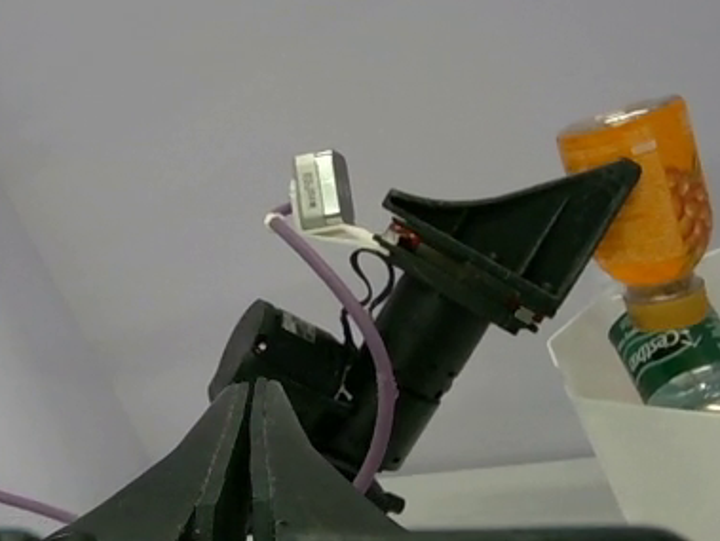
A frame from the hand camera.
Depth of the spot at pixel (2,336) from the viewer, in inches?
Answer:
Somewhere near 39.2 inches.
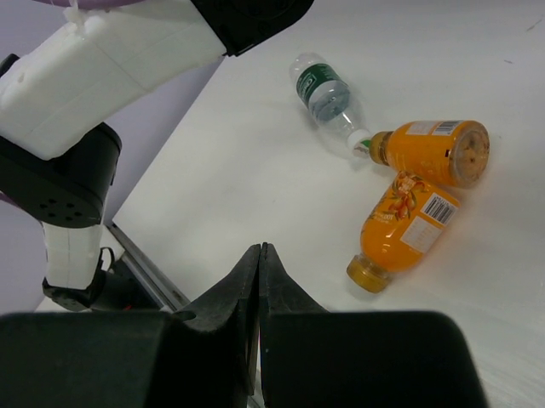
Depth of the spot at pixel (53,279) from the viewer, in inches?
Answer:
Somewhere near 17.7 inches.
